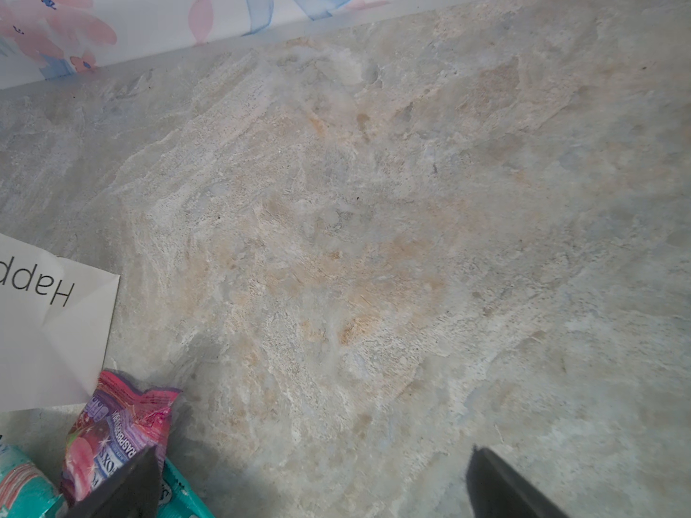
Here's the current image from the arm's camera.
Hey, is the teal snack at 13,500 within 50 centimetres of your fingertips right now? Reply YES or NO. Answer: YES.
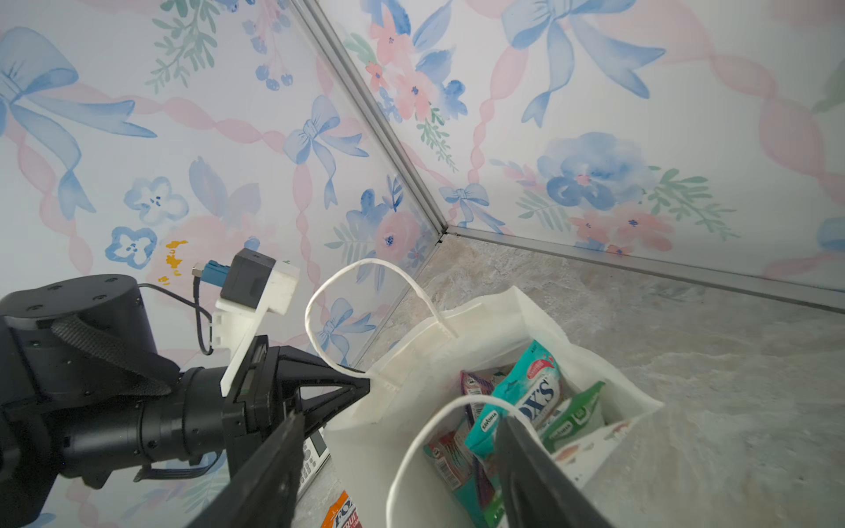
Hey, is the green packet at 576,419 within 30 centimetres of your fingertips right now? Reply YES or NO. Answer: YES.
